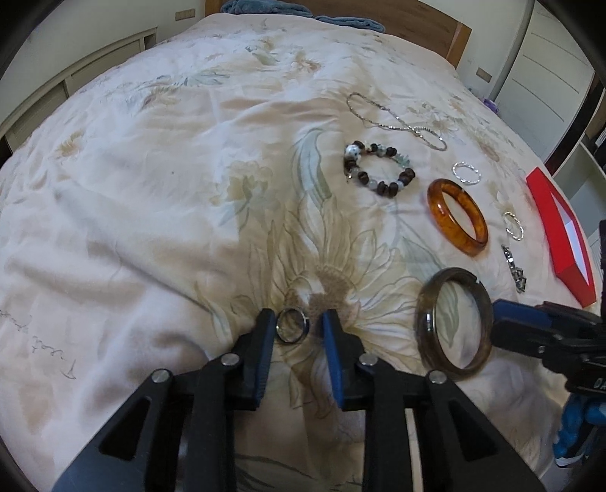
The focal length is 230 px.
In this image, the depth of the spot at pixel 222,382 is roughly 0.06 metres.
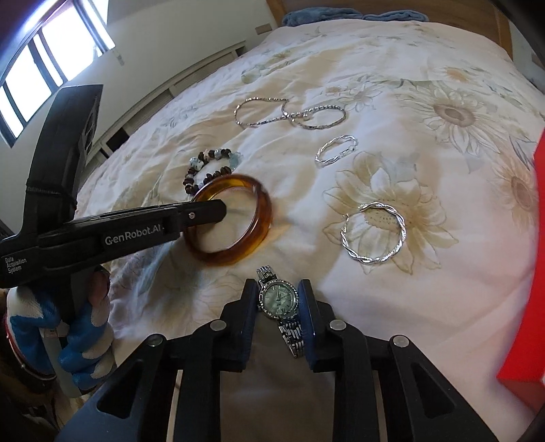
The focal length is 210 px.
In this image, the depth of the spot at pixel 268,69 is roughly 0.39 metres.
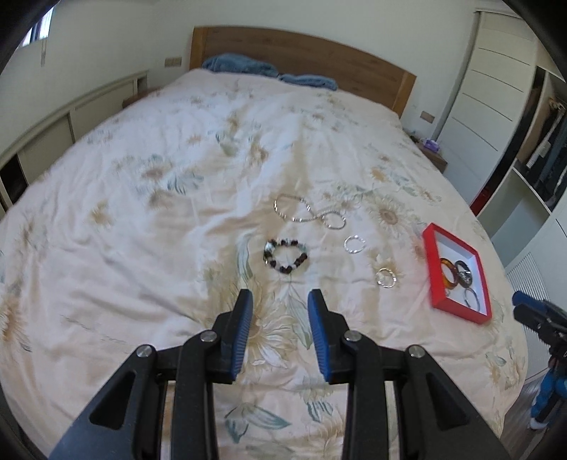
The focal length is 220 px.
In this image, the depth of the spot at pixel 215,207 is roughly 0.36 metres.
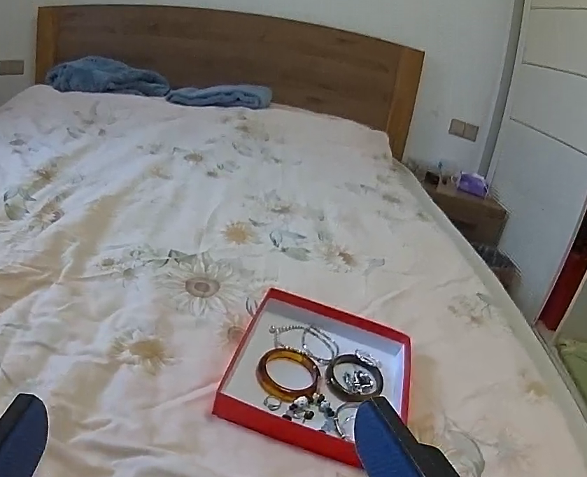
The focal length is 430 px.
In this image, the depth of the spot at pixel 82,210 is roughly 0.71 metres.
